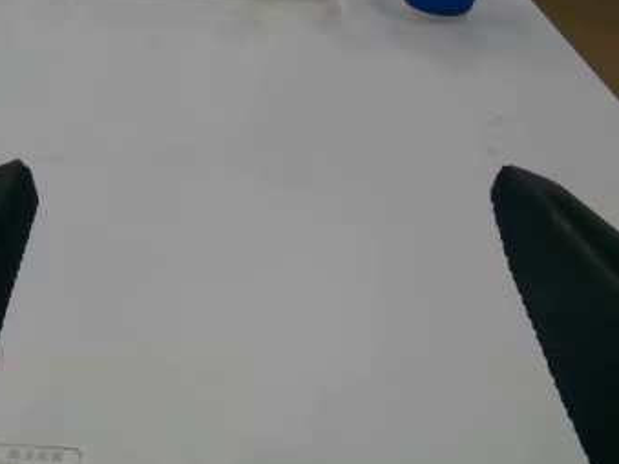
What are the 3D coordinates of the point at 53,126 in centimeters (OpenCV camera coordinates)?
(-15.9, -6.6, 34.9)

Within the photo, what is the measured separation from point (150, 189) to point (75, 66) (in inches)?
5.74

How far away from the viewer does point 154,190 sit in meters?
0.322

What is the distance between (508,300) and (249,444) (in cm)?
14.9

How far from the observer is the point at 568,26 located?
2353 mm

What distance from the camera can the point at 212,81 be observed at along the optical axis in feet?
1.351

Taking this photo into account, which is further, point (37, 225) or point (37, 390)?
point (37, 225)

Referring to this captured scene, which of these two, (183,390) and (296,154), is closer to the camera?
(183,390)

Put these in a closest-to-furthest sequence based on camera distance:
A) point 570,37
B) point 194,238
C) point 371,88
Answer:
point 194,238
point 371,88
point 570,37

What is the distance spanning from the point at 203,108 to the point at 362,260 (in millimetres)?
156

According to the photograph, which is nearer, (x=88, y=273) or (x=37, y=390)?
(x=37, y=390)

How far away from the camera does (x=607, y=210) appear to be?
14.53 inches

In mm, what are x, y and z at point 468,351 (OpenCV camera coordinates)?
(69, 53, 280)

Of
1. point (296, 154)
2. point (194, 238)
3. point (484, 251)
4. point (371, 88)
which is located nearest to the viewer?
point (194, 238)

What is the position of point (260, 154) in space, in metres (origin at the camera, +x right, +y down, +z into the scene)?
(-0.031, -0.047, 0.359)

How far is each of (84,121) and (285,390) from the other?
0.716 ft

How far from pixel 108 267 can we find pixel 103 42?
229 mm

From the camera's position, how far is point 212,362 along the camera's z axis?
252mm

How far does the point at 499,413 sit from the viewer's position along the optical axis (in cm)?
26.1

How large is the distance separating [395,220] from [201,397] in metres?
0.151

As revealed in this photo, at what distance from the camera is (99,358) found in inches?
9.58

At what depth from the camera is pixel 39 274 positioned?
0.269 m

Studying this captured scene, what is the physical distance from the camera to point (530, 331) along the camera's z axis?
0.294 m
